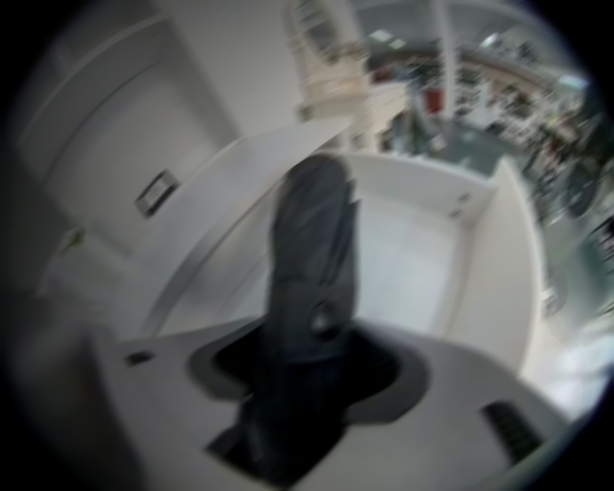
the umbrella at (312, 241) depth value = 9.3 cm.
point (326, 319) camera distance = 8.2 cm.
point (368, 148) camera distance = 67.0 cm.
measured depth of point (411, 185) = 18.4 cm.
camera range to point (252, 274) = 22.3 cm.
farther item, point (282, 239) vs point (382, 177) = Point (382, 177).
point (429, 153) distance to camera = 108.1 cm.
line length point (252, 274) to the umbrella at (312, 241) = 16.7 cm.
